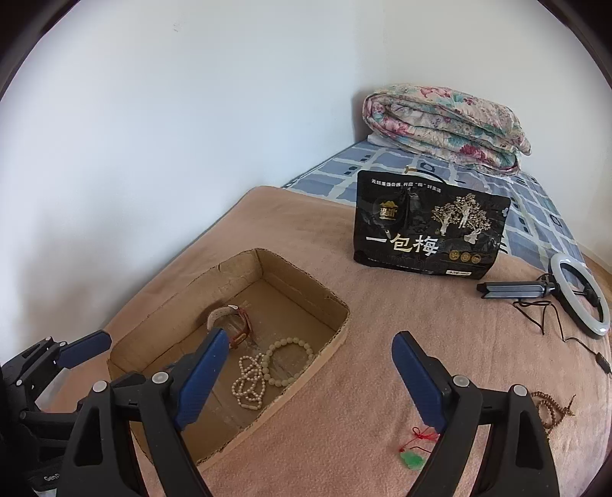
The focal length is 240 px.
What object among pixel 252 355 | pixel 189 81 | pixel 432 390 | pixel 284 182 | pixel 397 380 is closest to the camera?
pixel 432 390

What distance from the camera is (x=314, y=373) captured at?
0.242m

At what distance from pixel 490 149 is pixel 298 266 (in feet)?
3.076

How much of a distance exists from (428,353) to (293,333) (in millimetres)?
171

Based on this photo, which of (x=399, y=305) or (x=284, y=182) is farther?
(x=284, y=182)

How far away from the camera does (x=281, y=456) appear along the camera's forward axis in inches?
7.01

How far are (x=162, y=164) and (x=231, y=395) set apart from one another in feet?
1.233

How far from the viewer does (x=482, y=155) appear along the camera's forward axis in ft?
2.236

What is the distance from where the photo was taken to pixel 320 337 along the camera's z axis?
275 mm

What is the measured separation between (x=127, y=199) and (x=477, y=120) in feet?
3.533

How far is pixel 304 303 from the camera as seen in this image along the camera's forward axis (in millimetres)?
301

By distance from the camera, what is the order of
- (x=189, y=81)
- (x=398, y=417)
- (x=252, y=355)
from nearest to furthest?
1. (x=398, y=417)
2. (x=252, y=355)
3. (x=189, y=81)

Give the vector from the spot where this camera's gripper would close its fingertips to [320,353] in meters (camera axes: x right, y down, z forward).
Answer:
(0.010, 0.042, 0.071)

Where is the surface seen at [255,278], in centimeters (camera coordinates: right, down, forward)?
(-7.7, 2.0, 34.1)

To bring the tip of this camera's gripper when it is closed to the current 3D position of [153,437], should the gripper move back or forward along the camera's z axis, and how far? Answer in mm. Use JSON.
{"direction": "back", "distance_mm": 88}

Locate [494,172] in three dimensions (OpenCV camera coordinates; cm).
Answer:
(77.9, -39.0, 69.6)

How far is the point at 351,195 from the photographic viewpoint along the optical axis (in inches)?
22.01

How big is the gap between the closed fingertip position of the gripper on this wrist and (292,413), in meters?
0.147

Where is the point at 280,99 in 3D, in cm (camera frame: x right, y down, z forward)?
(-7.2, -42.9, 49.5)

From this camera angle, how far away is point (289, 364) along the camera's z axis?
0.249m

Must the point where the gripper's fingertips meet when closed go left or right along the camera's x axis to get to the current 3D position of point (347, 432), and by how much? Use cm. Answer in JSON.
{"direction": "right", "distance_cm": 3.9}

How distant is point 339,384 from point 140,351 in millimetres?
249

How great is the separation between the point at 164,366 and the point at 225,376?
9.1 cm

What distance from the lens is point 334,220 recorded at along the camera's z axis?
1.490 ft

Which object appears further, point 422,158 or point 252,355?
point 422,158

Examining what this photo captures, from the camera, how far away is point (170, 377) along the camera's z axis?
7.1cm

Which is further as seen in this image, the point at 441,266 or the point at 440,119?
the point at 440,119
